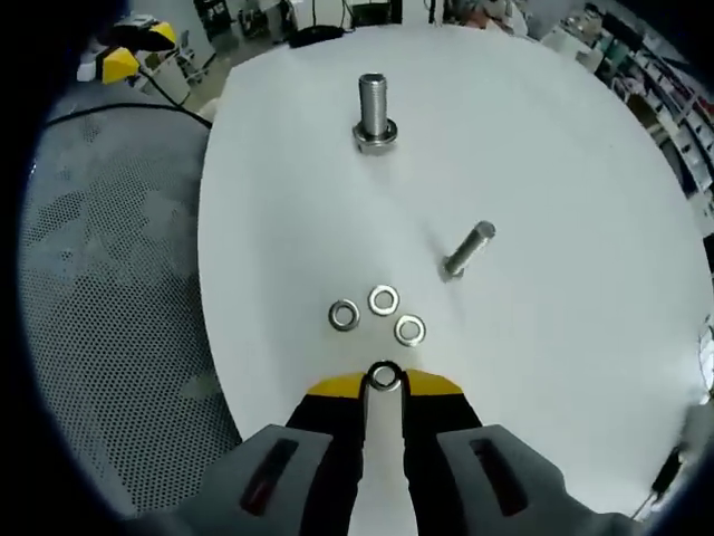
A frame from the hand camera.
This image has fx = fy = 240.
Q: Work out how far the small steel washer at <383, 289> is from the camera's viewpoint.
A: About 14.7 centimetres.
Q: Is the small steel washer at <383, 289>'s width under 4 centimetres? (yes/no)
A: yes
